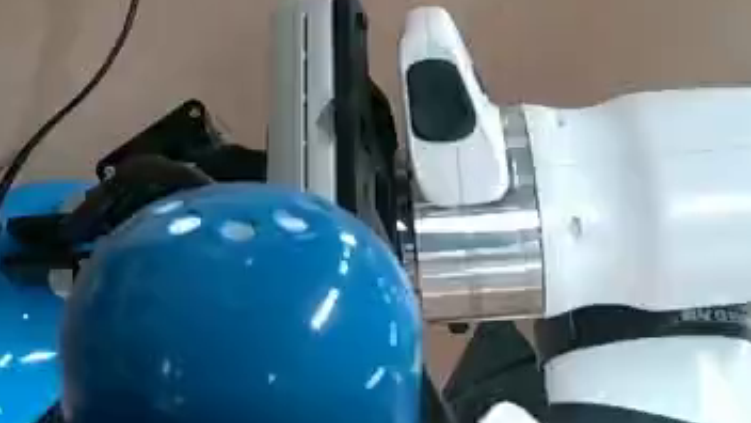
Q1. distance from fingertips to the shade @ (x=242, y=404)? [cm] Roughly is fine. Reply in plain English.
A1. The shade @ (x=242, y=404) is 5 cm away.

